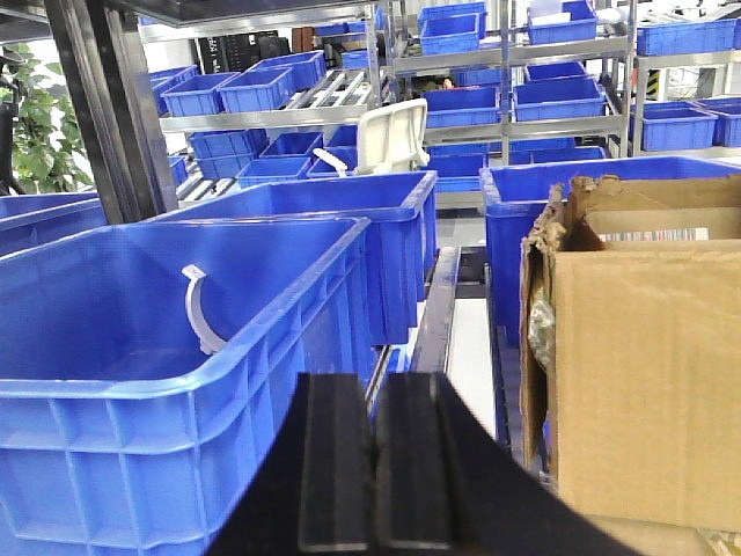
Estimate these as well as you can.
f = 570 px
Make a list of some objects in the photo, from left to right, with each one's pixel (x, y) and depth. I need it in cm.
- blue plastic bin: [149, 371]; 64.7 cm
- white plastic part: [211, 343]; 66.5 cm
- white plastic part: [389, 138]; 221.0 cm
- blue plastic bin: [401, 207]; 63.1 cm
- blue plastic bin: [514, 197]; 99.7 cm
- cardboard box: [631, 290]; 29.9 cm

